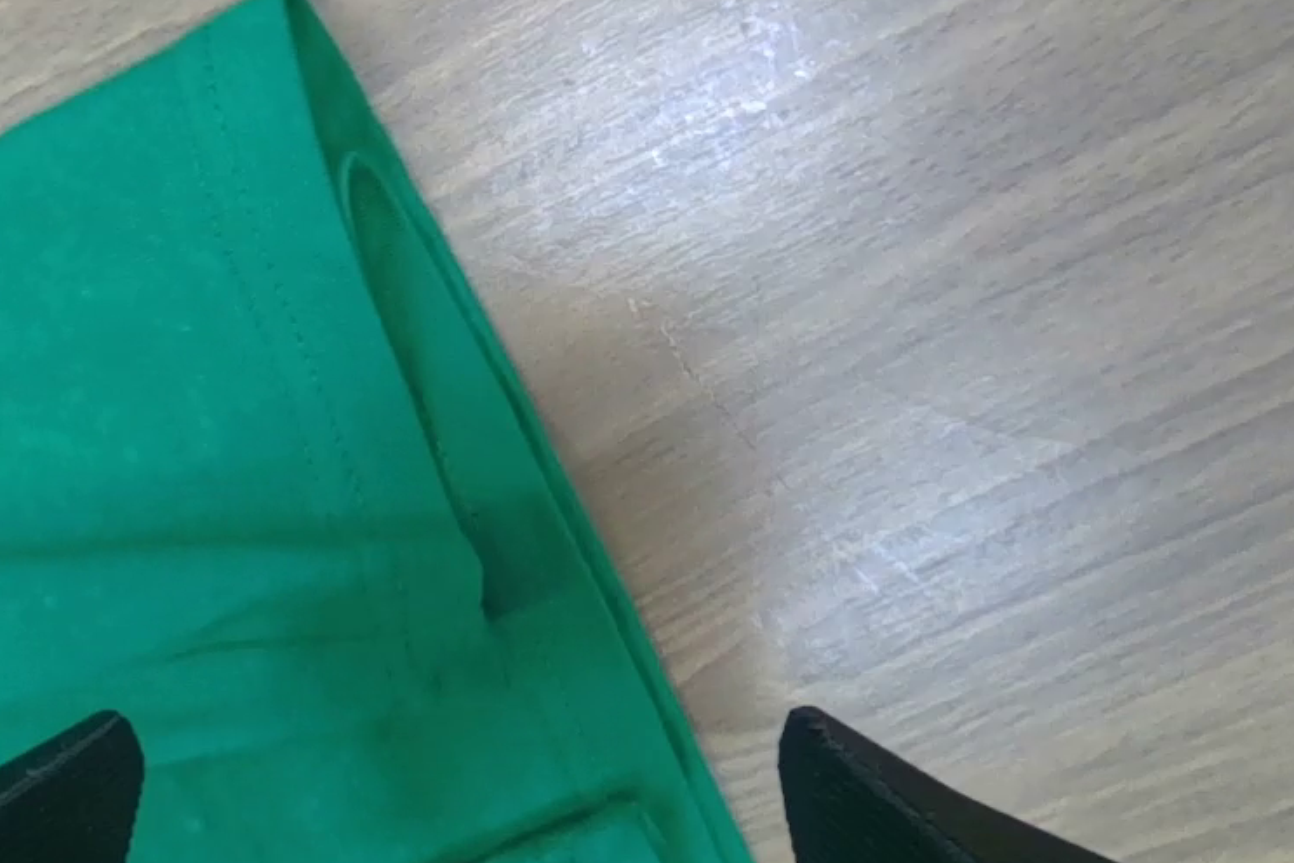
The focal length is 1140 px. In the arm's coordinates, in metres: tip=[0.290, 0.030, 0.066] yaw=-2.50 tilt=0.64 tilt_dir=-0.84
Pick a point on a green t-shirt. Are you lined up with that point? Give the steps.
Green t-shirt: pixel (94, 449)
Where the gripper would land if lowered vertically: (488, 635)
Gap right in the picture ~ -0.068 m
Gap up in the picture ~ 0.034 m
Picture right, in the arm's axes = (cos(yaw), sin(yaw)) = (cos(-2.50), sin(-2.50)) = (-0.801, -0.598)
Picture up, in the arm's axes = (-sin(yaw), cos(yaw)) = (0.598, -0.801)
Move = gap right * picture right + gap up * picture up = -0.068 * (-0.801, -0.598) + 0.034 * (0.598, -0.801) = (0.075, 0.013) m
Goal = tip + move = (0.290, 0.030) + (0.075, 0.013) = (0.365, 0.043) m
Distance to move = sqrt(0.075**2 + 0.013**2) = 0.076 m
Lined up (within 0.02 m)? 0.076 >= 0.02, so no
